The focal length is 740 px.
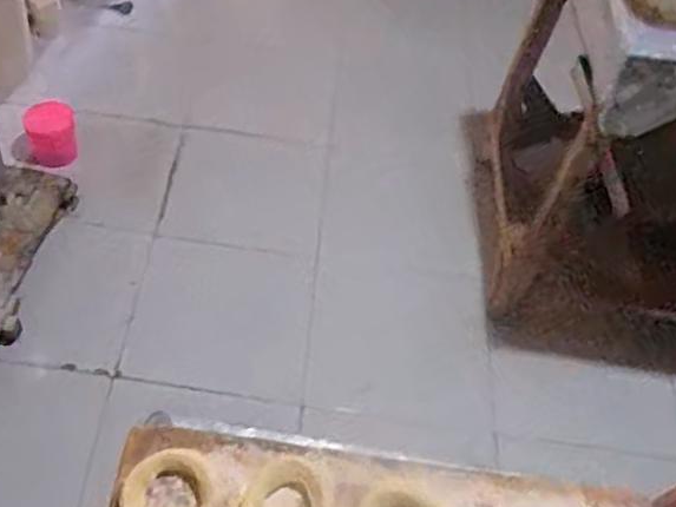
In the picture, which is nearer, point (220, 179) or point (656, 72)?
point (656, 72)

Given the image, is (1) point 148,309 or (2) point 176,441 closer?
(2) point 176,441

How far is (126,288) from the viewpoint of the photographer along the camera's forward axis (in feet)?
5.832

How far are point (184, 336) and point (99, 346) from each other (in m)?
0.222

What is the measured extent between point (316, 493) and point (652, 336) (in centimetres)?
155.9

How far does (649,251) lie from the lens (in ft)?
5.753

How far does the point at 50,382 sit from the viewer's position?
1576 millimetres

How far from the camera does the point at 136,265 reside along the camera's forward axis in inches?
71.13

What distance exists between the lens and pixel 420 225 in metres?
1.913

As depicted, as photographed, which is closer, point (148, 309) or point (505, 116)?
point (148, 309)

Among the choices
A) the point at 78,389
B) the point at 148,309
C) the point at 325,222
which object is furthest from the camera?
the point at 325,222

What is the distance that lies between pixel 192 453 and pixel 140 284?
1.372 m

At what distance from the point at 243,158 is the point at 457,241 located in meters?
0.608

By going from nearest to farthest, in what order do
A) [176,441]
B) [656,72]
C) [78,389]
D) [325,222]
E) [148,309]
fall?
[176,441]
[656,72]
[78,389]
[148,309]
[325,222]

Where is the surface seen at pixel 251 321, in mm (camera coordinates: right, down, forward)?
(-217, 170, 1817)

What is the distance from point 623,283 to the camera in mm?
1796

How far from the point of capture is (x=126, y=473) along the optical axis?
18.20 inches

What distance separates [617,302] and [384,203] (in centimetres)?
59.8

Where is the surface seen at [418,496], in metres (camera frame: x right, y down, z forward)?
(0.051, 0.160, 0.486)

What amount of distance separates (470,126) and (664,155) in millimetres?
561

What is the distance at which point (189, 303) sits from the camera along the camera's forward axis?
5.935ft

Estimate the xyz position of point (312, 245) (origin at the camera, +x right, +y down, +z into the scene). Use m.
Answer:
(-0.072, -0.017, 1.920)

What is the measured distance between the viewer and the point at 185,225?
1.875m
